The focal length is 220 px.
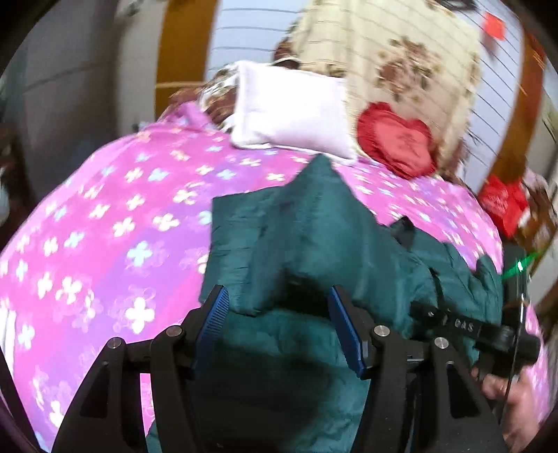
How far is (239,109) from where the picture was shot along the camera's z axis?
22.51 inches

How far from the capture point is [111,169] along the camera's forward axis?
35.4cm

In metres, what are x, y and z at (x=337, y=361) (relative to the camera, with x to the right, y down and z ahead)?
(0.052, 0.114, 0.163)

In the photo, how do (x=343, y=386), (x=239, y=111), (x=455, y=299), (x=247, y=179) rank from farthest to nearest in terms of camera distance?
(x=239, y=111)
(x=247, y=179)
(x=455, y=299)
(x=343, y=386)

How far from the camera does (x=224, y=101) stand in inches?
25.63

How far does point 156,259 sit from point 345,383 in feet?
0.83

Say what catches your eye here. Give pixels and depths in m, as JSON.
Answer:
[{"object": "red heart-shaped cushion", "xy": [398, 139], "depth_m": 0.758}, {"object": "white pillow", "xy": [289, 112], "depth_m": 0.567}, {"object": "pink flowered bedspread", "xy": [105, 227], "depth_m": 0.256}]

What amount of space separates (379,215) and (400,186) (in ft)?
0.87

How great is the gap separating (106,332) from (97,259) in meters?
0.11

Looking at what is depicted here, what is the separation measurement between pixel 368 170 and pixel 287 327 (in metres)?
0.69

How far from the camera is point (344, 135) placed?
63.9cm

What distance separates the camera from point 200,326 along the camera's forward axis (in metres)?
0.08

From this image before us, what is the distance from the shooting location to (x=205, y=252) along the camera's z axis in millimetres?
267

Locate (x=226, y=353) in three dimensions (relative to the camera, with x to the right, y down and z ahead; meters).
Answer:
(-0.042, 0.095, 0.148)

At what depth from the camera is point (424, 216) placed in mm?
481

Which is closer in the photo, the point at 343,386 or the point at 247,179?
the point at 343,386

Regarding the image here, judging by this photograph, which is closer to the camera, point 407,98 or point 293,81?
point 293,81

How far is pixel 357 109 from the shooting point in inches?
29.78
